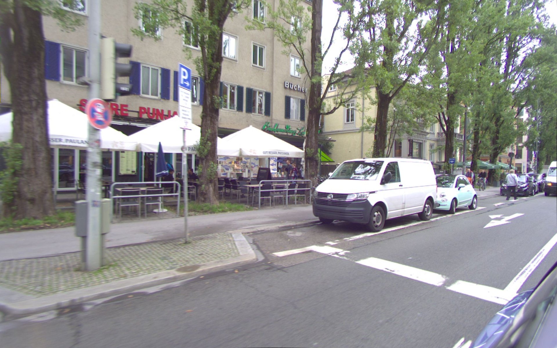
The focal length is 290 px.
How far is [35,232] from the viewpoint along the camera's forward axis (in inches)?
243

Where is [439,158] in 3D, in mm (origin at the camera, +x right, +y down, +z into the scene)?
(21991, -1523, 38323)

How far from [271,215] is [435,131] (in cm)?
3588

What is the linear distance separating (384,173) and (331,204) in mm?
1629

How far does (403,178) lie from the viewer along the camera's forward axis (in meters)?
8.26

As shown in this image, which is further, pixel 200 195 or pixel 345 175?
pixel 200 195

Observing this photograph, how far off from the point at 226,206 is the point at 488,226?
804cm

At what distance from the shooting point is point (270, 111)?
66.7ft

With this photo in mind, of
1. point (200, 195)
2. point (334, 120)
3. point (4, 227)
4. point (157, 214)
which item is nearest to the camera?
point (4, 227)

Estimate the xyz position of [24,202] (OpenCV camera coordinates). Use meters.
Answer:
(-6.00, 0.73, 6.91)

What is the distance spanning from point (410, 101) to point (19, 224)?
1500 centimetres

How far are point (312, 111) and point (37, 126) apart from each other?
10.3 metres

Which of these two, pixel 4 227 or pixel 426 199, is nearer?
pixel 4 227

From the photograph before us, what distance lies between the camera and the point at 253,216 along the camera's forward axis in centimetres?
884

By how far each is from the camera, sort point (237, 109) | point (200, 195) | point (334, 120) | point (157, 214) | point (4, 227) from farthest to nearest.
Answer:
point (334, 120) → point (237, 109) → point (200, 195) → point (157, 214) → point (4, 227)

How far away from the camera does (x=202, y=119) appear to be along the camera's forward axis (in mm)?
10230

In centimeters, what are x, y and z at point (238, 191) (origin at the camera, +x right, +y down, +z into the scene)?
(-159, 86, 1249)

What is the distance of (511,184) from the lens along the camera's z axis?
56.2ft

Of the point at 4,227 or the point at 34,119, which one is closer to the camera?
the point at 4,227

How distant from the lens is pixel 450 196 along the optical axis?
1081cm

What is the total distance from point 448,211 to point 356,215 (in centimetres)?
608

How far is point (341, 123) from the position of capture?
32.0m

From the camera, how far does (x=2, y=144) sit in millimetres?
6654
